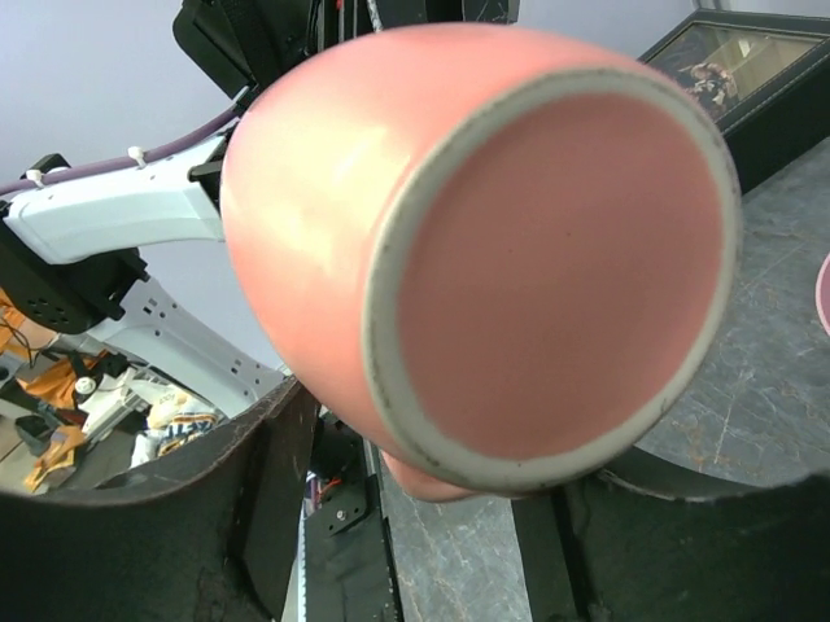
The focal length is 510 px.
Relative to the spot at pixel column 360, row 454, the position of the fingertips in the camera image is higher.
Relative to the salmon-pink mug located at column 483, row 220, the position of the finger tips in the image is lower.
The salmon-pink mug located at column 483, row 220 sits 0.096 m from the gripper's fingertips.
